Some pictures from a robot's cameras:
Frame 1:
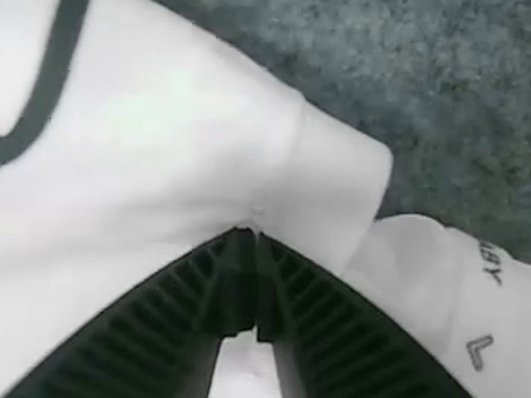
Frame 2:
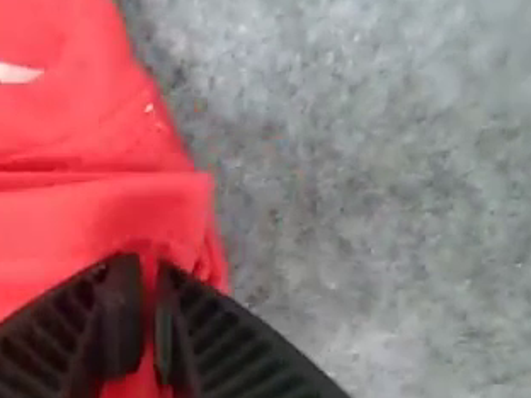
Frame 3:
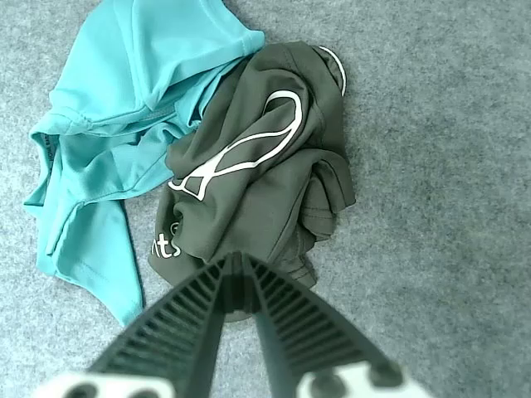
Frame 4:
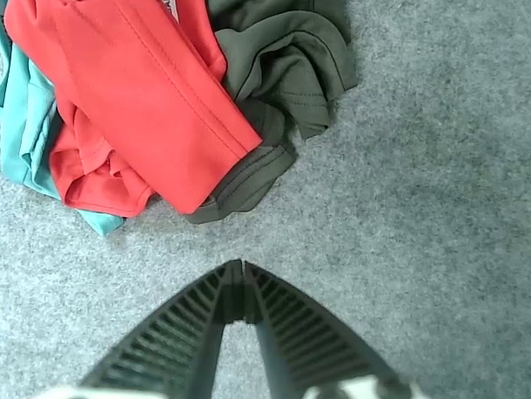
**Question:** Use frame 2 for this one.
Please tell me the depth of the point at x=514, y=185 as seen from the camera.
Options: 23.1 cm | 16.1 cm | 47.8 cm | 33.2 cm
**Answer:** 16.1 cm

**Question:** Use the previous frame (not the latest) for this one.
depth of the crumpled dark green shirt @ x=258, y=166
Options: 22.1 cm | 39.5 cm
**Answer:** 22.1 cm

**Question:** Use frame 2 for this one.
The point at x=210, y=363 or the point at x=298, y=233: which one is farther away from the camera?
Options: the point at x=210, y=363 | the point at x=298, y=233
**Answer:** the point at x=298, y=233

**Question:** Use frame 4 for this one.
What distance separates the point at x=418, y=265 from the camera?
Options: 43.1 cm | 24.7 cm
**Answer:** 24.7 cm

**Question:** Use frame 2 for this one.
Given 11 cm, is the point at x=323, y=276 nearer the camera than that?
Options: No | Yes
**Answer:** No

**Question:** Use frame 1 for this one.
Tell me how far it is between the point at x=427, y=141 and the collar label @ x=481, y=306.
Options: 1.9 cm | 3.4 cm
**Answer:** 3.4 cm

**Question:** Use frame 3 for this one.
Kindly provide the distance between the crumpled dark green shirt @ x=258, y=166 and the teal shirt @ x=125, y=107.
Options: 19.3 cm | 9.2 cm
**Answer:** 9.2 cm

